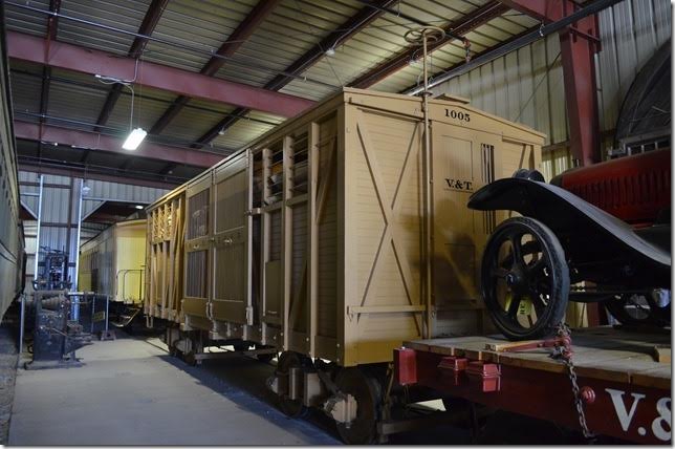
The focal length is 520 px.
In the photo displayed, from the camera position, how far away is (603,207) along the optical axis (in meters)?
4.06

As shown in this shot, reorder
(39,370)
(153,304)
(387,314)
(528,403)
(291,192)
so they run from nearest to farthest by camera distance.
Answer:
(528,403), (387,314), (291,192), (39,370), (153,304)

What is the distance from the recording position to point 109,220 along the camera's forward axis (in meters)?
28.1

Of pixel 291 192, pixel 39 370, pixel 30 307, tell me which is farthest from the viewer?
pixel 30 307

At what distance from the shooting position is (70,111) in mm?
14922

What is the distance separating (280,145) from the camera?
228 inches

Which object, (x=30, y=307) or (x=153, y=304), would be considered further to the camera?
(x=30, y=307)

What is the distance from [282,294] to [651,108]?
251 inches

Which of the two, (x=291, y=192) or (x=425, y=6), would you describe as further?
(x=425, y=6)

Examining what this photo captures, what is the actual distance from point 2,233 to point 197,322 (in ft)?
9.79

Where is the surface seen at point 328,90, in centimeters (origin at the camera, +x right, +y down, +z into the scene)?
(-23, -339, 1316)

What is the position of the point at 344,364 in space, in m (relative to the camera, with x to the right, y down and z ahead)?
(0.06, 1.13, 4.19)

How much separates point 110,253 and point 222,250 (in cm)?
1175

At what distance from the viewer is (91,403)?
21.2 feet

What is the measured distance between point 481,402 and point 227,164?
5030mm

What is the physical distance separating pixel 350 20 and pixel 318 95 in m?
3.91

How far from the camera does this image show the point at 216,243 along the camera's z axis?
7.27 meters

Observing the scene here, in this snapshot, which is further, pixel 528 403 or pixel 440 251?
pixel 440 251

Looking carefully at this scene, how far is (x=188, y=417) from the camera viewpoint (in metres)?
5.81

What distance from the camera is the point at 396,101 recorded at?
472 centimetres

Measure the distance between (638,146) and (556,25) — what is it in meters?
2.40

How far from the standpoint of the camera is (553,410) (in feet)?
8.64

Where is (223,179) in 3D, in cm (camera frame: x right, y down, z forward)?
(-158, -62, 721)
